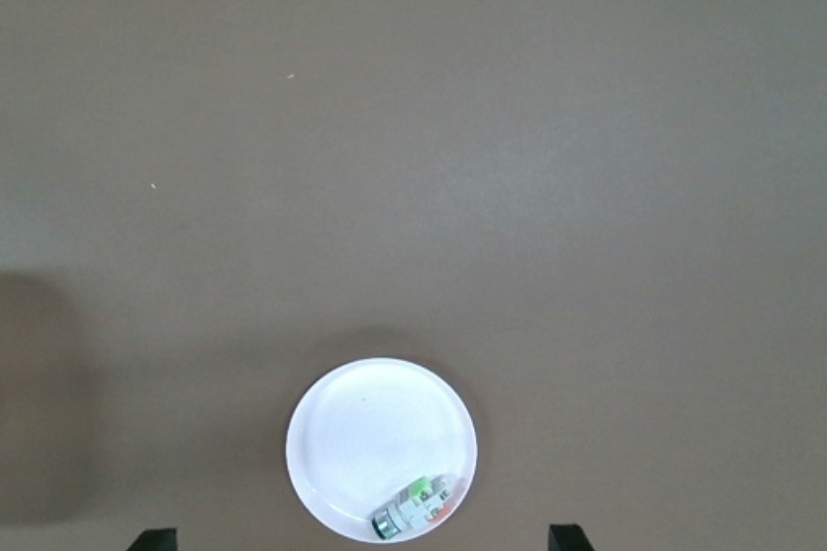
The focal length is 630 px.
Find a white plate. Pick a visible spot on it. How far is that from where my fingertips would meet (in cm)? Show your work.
Where the fingertips would meet: at (363, 538), depth ≈ 16.4 cm
White plate: at (381, 425), depth ≈ 61.8 cm
Forward = object depth − fingertip depth = 61.8 − 16.4 = 45.4 cm
Right of the fingertips ≈ -1.3 cm
Down from the fingertips ≈ 5.3 cm
Straight-line distance = √(forward² + right² + down²) = √(45.4² + (-1.3)² + 5.3²) = 45.7 cm
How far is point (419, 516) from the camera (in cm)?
59.2
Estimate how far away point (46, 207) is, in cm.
60.2
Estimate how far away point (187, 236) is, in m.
0.605
